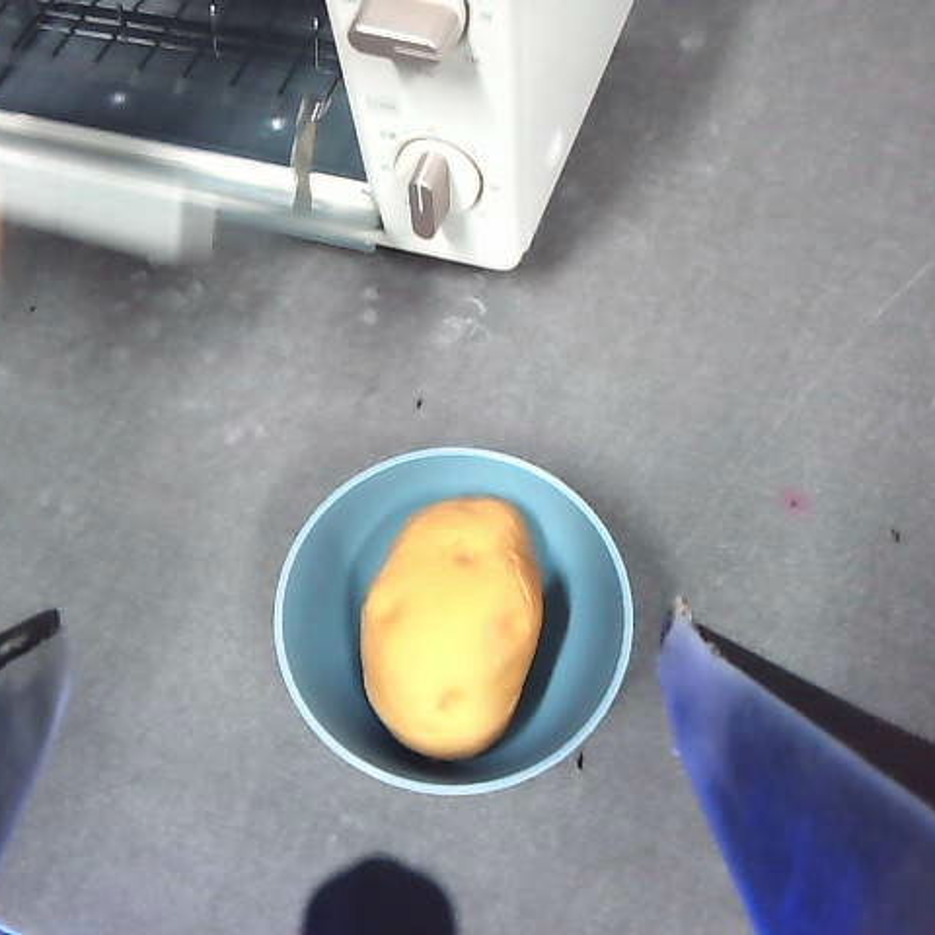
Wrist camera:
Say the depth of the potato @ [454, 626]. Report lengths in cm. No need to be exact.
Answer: ~29 centimetres
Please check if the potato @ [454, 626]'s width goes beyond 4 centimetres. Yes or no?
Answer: yes
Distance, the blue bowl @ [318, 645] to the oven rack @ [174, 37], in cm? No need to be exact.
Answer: ~36 centimetres
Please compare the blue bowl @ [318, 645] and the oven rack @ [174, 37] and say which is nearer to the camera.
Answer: the blue bowl
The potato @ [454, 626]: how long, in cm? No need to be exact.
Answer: ~9 centimetres
